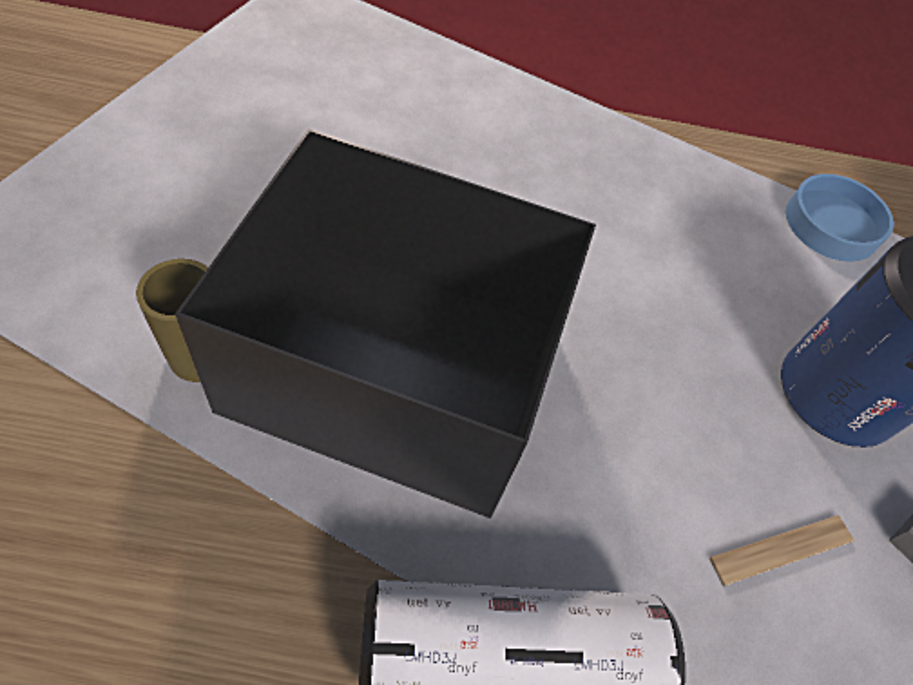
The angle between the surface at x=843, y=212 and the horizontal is 0 deg.
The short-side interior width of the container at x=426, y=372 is 128 millimetres.
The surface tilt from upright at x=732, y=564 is 90 deg.
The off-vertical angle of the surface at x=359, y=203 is 0 deg.
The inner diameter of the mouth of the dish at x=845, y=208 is 63 millimetres.
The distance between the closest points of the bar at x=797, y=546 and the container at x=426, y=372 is 114 millimetres.
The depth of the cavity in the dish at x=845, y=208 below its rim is 14 millimetres.
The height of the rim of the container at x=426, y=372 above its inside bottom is 93 millimetres.
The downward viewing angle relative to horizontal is 57 deg.
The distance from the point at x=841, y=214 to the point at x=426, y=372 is 339 millimetres.
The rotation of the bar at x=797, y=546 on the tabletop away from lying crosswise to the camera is 18 deg.
